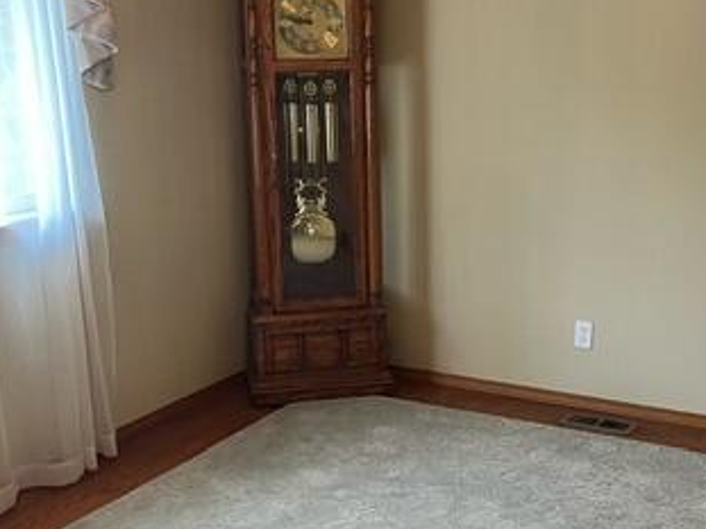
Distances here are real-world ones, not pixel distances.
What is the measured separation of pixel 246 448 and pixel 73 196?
3.51 feet

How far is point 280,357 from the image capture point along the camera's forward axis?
172 inches

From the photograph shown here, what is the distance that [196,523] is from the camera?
331 centimetres

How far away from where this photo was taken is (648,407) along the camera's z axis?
4158mm

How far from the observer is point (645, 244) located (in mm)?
4029

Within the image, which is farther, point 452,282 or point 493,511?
point 452,282

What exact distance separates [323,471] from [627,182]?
1.56 meters

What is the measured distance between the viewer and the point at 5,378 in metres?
3.54

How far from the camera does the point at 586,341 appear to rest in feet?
13.9

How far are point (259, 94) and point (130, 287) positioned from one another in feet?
2.87

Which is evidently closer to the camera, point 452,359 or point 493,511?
point 493,511

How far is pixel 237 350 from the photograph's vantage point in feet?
15.4

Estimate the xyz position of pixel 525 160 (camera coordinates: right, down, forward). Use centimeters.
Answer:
(68, -41, 423)

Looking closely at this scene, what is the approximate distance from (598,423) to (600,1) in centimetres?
160

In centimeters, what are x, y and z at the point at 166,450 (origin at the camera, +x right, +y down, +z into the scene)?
(-67, 67, 395)

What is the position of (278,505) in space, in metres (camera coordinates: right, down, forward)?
(-0.23, 0.76, 3.41)

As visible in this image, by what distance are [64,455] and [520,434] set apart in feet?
5.26

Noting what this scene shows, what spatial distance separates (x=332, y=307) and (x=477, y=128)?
3.06 feet

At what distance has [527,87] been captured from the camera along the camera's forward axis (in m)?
4.16

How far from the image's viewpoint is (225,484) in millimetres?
3583

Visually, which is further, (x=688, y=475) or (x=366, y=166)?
(x=366, y=166)
